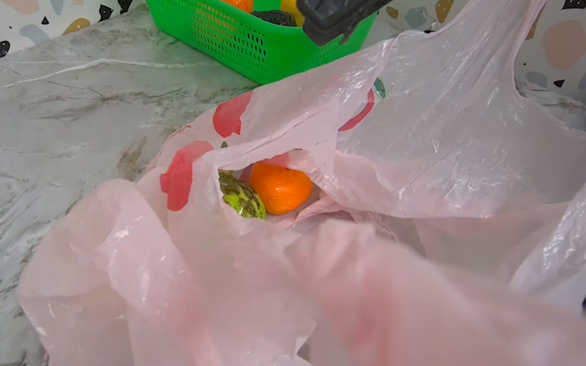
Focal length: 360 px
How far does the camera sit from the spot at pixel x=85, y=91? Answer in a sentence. The spot at pixel x=85, y=91 sits about 462 mm away.
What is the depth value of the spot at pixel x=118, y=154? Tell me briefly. Approximately 388 mm.
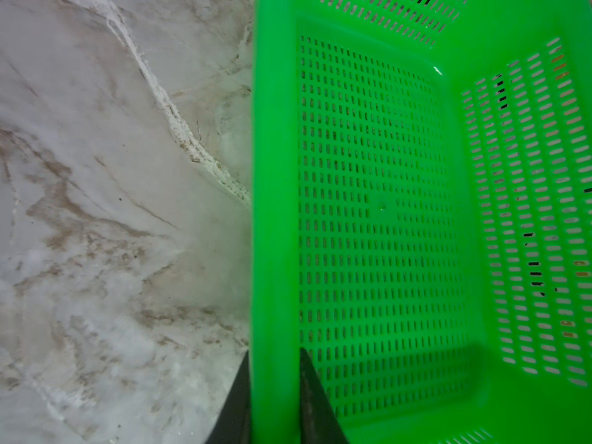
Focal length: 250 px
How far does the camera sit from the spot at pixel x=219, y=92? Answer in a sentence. The spot at pixel x=219, y=92 sits about 178 mm away.
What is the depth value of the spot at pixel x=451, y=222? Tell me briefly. Approximately 244 mm.
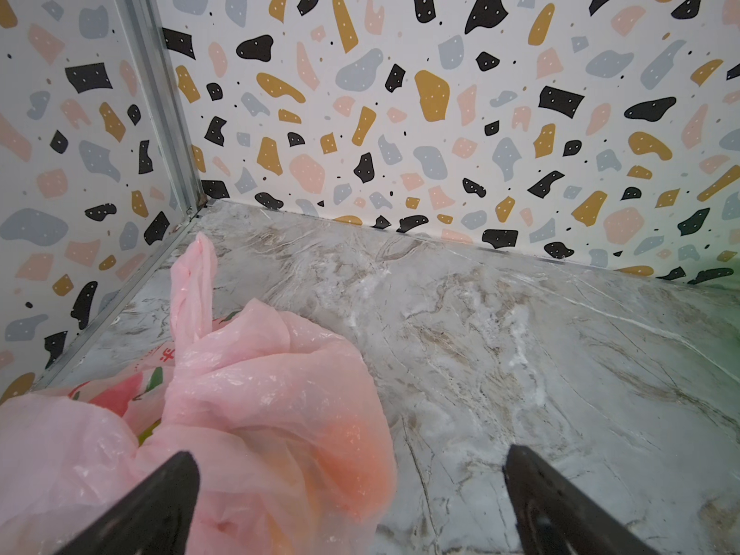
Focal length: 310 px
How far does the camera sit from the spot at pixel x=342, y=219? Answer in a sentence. The spot at pixel x=342, y=219 sits about 533 mm away.
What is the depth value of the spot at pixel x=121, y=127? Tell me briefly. Approximately 381 mm.
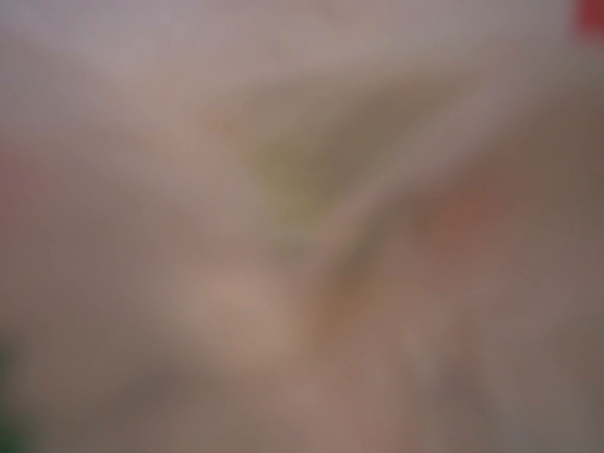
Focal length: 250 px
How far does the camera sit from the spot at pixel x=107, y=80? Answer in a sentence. The spot at pixel x=107, y=80 sits about 161 mm away.
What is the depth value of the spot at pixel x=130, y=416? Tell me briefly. Approximately 69 mm.
